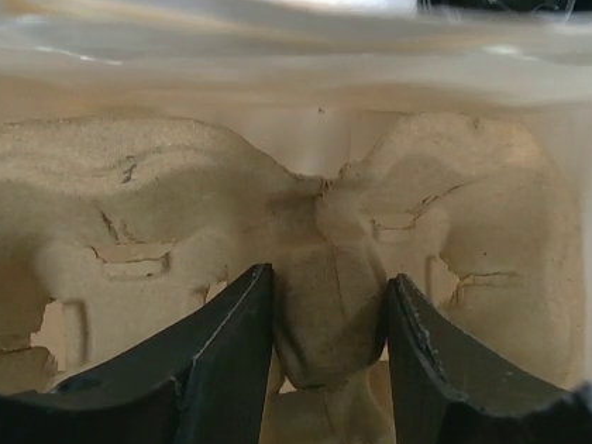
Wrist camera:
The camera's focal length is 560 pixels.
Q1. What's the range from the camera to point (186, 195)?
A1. The z-distance from the camera to point (186, 195) is 0.145 metres.

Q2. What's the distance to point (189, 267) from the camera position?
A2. Along the camera's viewing axis, point (189, 267) is 0.159 metres out.

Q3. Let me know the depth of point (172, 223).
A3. The camera is separated from point (172, 223) by 0.153 metres.

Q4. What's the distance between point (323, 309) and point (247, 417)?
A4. Between point (323, 309) and point (247, 417), the distance is 0.034 metres.

